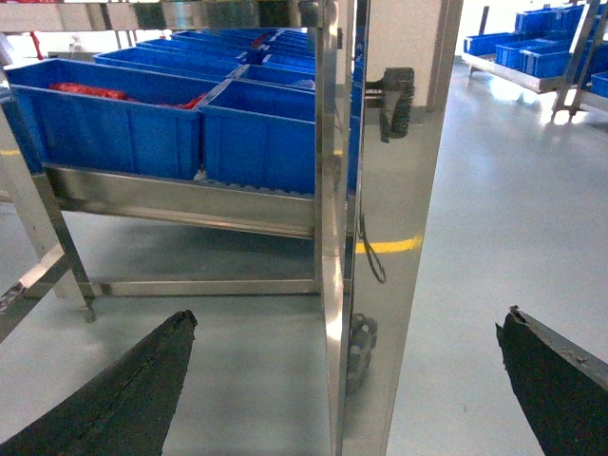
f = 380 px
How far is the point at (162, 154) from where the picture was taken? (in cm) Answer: 86.0 centimetres
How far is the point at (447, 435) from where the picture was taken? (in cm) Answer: 67.9 centimetres
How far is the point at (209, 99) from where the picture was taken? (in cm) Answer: 87.4 centimetres
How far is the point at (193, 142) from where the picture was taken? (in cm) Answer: 85.4 centimetres
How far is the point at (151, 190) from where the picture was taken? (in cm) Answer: 86.2 centimetres
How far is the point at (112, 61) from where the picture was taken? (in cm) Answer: 120.1 centimetres
